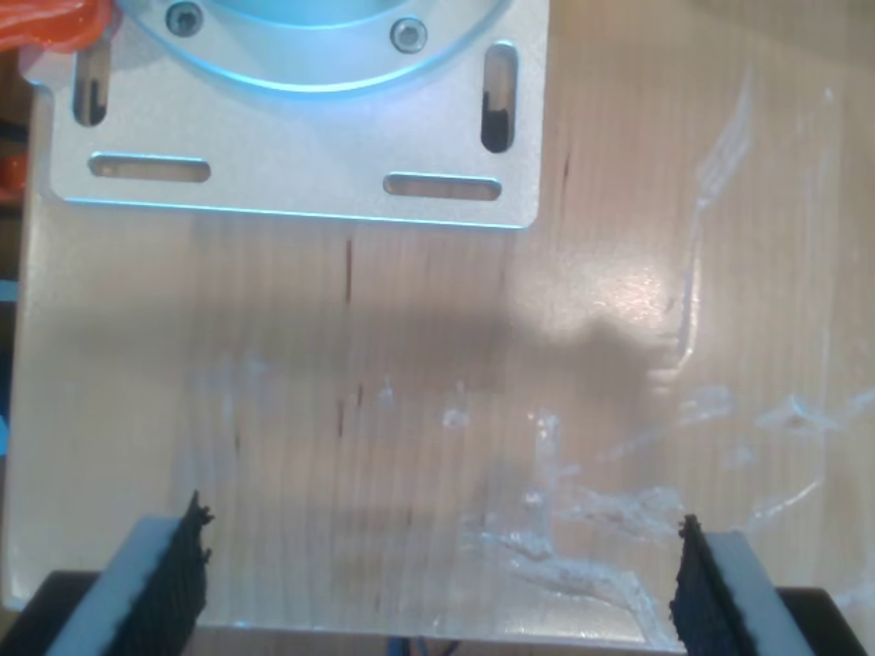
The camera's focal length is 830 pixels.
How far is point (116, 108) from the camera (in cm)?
21.2
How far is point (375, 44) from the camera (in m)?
0.20
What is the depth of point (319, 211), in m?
0.22
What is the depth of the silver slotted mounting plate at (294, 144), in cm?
21.1
